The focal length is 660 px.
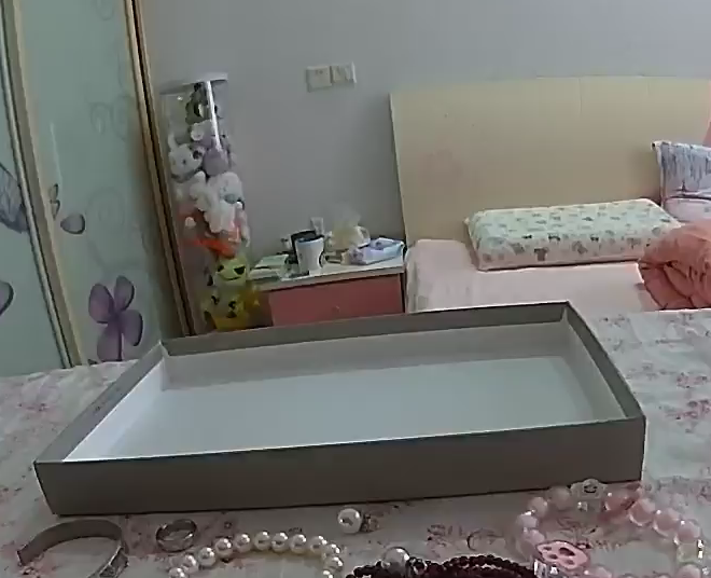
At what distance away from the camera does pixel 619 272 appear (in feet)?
5.819

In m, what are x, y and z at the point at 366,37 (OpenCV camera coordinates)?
(0.029, -0.917, 2.293)

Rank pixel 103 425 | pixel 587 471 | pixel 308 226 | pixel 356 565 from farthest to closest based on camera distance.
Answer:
1. pixel 308 226
2. pixel 103 425
3. pixel 587 471
4. pixel 356 565

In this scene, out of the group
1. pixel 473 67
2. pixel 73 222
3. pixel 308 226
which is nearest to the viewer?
pixel 73 222

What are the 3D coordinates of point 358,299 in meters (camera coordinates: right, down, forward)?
(0.009, 0.032, 2.147)

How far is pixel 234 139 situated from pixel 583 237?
1.293 meters

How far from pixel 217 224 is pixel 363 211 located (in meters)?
0.530

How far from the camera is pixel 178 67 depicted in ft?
7.759

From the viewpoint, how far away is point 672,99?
7.110 feet

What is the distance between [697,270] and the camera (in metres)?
1.224

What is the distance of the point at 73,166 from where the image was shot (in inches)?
71.72

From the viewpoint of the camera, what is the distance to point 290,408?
0.442 meters

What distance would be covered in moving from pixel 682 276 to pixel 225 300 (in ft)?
4.964

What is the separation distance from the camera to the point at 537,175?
2.267 m

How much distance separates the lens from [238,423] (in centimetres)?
43.1

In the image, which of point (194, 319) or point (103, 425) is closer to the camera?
point (103, 425)

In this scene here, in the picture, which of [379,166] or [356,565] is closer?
[356,565]

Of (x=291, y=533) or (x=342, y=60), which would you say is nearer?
(x=291, y=533)

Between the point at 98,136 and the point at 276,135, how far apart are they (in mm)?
665

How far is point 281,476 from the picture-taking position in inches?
12.37

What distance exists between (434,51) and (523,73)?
322mm

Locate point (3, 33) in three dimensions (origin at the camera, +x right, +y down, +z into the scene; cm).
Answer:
(-92.1, -71.6, 149.9)

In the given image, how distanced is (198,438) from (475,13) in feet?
7.194
